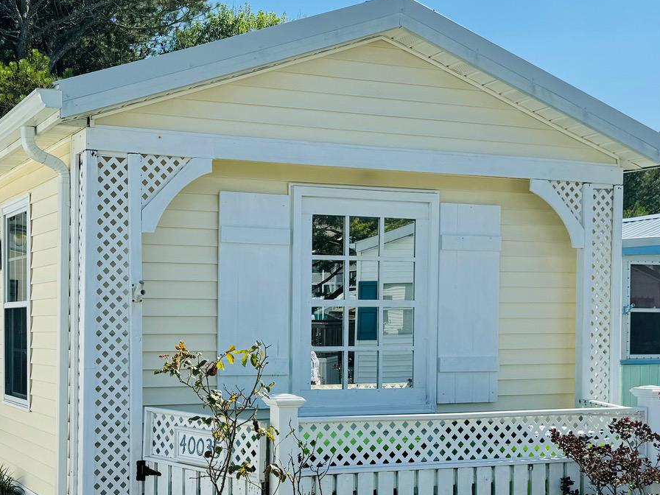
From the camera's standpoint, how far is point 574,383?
688 centimetres

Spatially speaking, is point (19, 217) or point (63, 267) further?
point (19, 217)

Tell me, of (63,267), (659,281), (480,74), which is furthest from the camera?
(659,281)

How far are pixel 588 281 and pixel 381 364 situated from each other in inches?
64.0

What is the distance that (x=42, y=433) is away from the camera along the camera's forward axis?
5.77 metres

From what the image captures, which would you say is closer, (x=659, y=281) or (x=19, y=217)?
(x=19, y=217)

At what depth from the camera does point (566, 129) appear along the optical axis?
6.77 m

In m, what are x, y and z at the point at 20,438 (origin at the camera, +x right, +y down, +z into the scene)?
(-2.18, 1.34, 6.31)

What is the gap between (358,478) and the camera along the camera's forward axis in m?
4.92

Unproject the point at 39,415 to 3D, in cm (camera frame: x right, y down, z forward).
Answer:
(-189, 109, 585)

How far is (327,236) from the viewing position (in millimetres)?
6290

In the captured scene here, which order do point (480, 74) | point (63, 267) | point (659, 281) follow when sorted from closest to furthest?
point (63, 267) < point (480, 74) < point (659, 281)

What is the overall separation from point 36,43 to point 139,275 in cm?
1739

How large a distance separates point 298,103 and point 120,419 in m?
2.21

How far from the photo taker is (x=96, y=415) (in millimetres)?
5099

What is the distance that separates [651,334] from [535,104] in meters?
6.06

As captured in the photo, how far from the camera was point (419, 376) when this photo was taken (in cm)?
635

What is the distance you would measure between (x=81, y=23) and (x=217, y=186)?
659 inches

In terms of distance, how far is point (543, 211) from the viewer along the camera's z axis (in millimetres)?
6946

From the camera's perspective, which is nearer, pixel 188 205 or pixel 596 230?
pixel 188 205

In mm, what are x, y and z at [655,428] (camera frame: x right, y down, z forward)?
(1934, 1097, 5840)

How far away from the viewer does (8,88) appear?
17.6 m

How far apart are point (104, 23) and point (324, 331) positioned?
16941 mm
